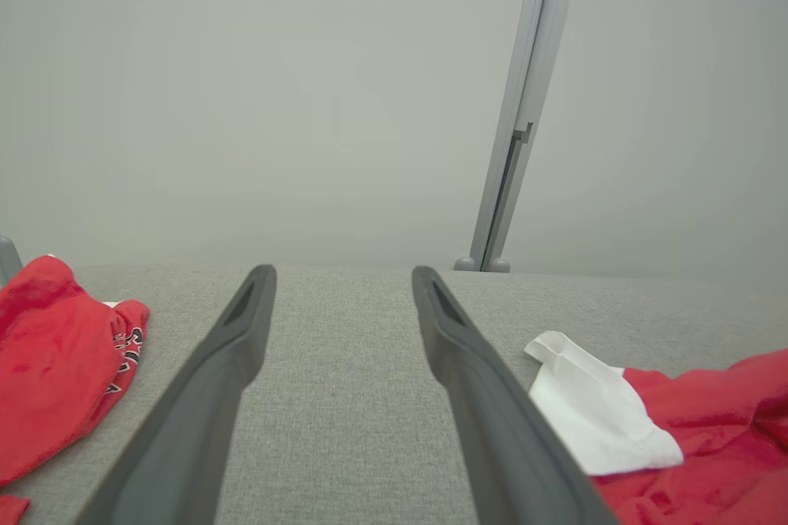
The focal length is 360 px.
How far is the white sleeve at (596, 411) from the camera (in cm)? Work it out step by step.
Physical size ~ 10.4 cm
Opposite edges: (541, 334), (638, 469)
Size in the image = sqrt((638 - 541)**2 + (469 - 334)**2) = 166 px
Distance from the camera = focal length * physical size / size in the image = 360 * 10.4 / 166 = 22.6 cm
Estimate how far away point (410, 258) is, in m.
0.719
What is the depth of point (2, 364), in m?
0.245
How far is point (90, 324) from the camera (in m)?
0.275
